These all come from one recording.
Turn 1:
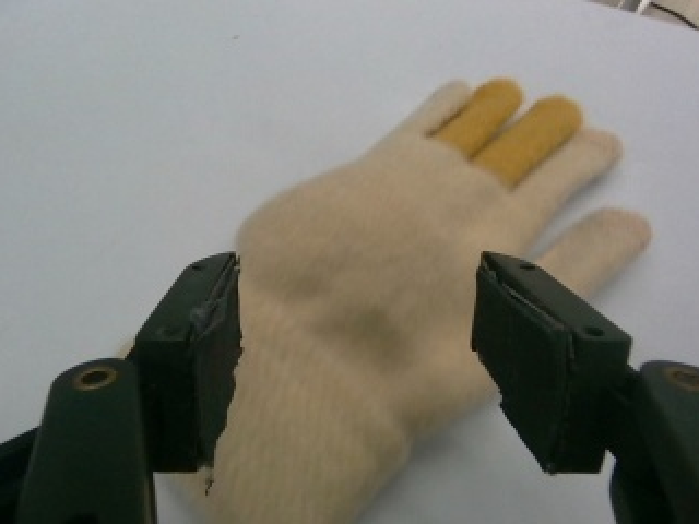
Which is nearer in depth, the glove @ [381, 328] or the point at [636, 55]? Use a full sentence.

Of the glove @ [381, 328] and the point at [636, 55], the lower depth value goes to the glove @ [381, 328].

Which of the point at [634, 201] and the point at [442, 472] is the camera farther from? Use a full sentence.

Of the point at [634, 201] and the point at [442, 472], the one with the larger depth is the point at [634, 201].

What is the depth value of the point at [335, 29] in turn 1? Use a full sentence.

Relative to the camera, the point at [335, 29] in turn 1 sits at a depth of 25.0 centimeters.

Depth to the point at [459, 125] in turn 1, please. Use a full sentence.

Looking through the camera, the point at [459, 125] in turn 1 is about 18.3 centimeters away.

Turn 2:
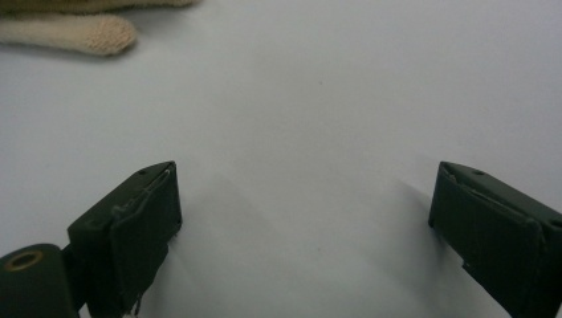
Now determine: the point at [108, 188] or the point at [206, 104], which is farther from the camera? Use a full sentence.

Seen from the camera, of the point at [108, 188] and the point at [206, 104] the further one is the point at [206, 104].

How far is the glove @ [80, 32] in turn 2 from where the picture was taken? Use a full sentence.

The distance from the camera to the glove @ [80, 32] in turn 2 is 13.1 centimeters.

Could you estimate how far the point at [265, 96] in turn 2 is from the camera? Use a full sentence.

In camera coordinates, the point at [265, 96] in turn 2 has a depth of 12.6 centimeters.

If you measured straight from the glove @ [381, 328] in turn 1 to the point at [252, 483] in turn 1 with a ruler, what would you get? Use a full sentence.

A string stretched from the glove @ [381, 328] in turn 1 to the point at [252, 483] in turn 1 would measure 5.2 centimeters.

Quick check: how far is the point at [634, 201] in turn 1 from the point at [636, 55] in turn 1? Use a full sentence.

The direct distance between the point at [634, 201] in turn 1 and the point at [636, 55] in turn 1 works out to 10.0 centimeters.

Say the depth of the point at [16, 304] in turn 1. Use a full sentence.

The point at [16, 304] in turn 1 has a depth from the camera of 15.6 centimeters.

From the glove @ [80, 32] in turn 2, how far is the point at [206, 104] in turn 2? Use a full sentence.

Going straight from the glove @ [80, 32] in turn 2 to the point at [206, 104] in turn 2 covers 6.9 centimeters.

